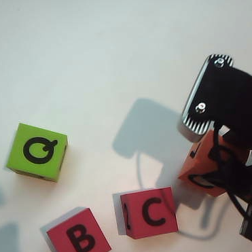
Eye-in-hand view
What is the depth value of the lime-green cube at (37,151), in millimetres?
Close to 328 millimetres.
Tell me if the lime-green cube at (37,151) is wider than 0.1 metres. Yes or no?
No
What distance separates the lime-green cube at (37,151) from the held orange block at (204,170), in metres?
It's about 0.178 metres.
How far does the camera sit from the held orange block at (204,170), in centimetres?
Depth: 32.3 centimetres.
